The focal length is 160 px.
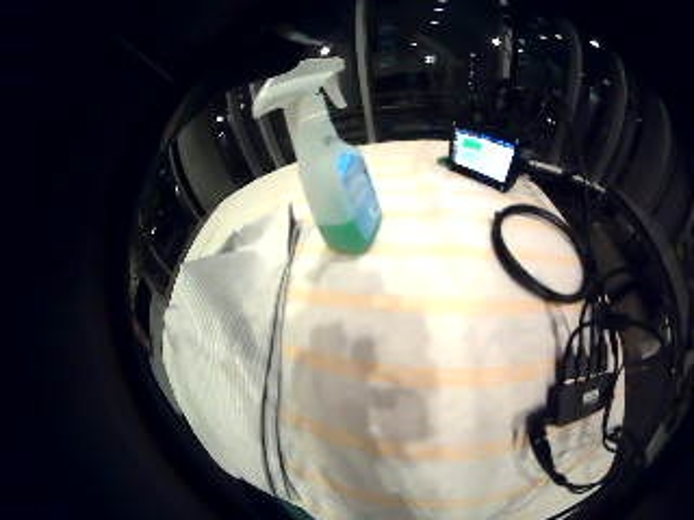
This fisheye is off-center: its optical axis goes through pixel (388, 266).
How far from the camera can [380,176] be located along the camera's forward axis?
290 mm

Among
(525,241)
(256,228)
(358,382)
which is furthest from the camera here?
(256,228)

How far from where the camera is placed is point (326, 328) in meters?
0.15

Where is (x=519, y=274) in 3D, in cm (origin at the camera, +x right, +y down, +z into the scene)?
(14.0, 0.9, 14.5)

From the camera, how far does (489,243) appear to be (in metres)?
0.18

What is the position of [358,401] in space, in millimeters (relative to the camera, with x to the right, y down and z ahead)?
(-25, 119, 114)

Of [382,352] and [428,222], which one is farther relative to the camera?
[428,222]

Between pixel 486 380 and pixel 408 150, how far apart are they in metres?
0.46

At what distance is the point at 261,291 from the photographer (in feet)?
0.60

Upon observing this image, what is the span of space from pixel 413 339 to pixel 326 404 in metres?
0.10

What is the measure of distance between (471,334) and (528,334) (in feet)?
0.20

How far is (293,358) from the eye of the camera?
0.460 feet

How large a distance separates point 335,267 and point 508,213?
24.7cm

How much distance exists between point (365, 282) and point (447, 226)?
0.411ft

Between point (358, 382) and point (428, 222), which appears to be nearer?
point (358, 382)

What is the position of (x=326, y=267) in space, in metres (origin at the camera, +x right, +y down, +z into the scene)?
(-0.076, 0.002, 0.195)

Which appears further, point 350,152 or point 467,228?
point 467,228

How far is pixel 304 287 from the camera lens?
18.5cm

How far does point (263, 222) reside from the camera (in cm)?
24.5

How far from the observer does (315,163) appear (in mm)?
114

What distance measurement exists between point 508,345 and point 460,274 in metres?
0.09

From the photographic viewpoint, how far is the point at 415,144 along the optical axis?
38.3 cm

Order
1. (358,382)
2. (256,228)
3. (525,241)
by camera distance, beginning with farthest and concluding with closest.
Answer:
1. (256,228)
2. (525,241)
3. (358,382)
